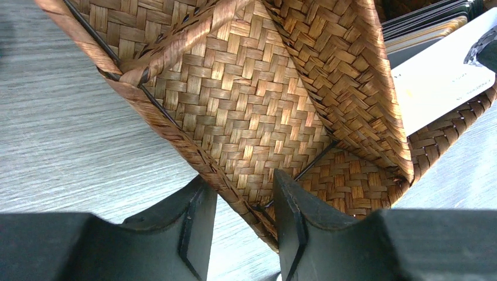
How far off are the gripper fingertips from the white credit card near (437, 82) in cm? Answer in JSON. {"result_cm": 13.3}
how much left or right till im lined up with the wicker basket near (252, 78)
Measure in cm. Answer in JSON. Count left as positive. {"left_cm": -0.6}
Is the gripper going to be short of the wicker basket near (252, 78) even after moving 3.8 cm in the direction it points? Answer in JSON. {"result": true}
